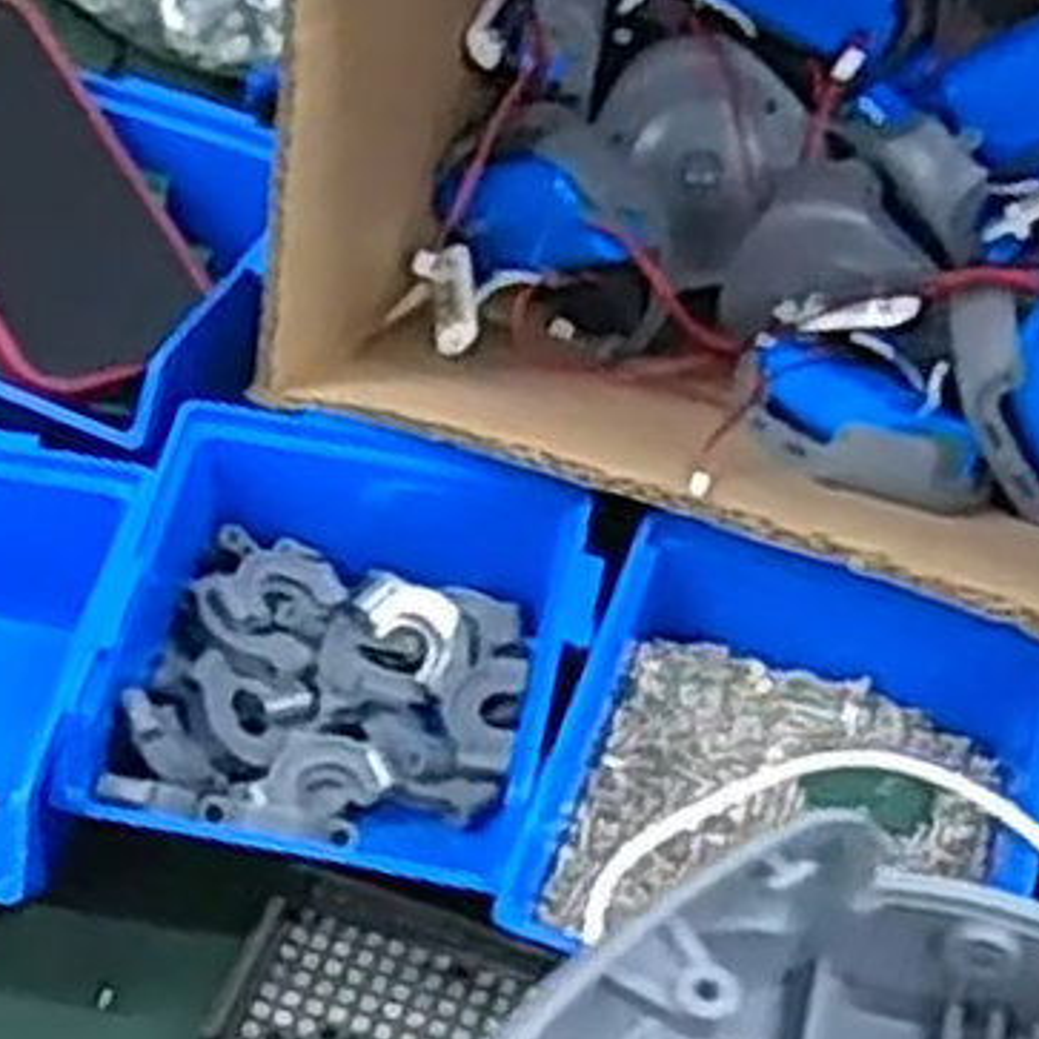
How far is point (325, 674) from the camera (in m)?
0.521
